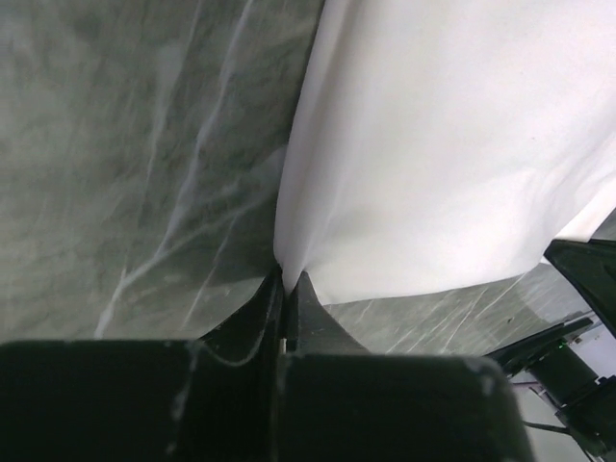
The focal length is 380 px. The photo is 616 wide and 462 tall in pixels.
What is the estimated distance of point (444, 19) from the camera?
0.106 metres

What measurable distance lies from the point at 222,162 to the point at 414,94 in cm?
6.5

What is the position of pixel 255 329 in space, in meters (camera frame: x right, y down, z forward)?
(-0.012, 0.022, 0.087)

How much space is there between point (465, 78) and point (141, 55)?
0.330 feet

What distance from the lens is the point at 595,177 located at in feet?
0.706

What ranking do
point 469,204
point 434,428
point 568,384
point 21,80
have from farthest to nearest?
point 568,384 → point 469,204 → point 21,80 → point 434,428

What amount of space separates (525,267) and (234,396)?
258mm

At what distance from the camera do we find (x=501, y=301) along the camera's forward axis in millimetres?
318

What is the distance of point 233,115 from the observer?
0.332ft

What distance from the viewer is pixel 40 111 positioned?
8.1 cm

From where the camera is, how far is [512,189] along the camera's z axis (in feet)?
0.606

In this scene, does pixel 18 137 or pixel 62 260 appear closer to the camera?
pixel 18 137

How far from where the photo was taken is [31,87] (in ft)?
0.255

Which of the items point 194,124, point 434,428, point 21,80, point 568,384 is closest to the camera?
point 434,428

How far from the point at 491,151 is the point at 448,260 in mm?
67

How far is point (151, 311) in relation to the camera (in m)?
0.139

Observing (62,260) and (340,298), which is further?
(340,298)

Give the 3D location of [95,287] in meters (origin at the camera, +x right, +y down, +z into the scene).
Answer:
(-0.068, 0.017, 0.120)

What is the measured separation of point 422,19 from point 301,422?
10.9 centimetres

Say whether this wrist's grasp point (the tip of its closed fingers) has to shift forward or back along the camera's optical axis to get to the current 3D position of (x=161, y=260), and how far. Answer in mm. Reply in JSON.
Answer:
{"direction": "back", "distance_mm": 25}

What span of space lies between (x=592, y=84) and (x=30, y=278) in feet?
0.721

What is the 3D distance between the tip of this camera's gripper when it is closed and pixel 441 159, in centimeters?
7.6

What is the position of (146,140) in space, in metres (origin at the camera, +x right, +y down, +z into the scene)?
(-0.041, -0.024, 0.096)

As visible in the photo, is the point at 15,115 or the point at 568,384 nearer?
the point at 15,115

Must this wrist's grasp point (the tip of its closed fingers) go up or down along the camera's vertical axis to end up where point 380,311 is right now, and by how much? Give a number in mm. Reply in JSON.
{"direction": "down", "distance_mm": 29}

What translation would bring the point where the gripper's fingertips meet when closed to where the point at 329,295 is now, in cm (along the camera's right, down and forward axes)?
(1.7, 1.1, 2.8)

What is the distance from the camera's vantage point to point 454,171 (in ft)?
0.520
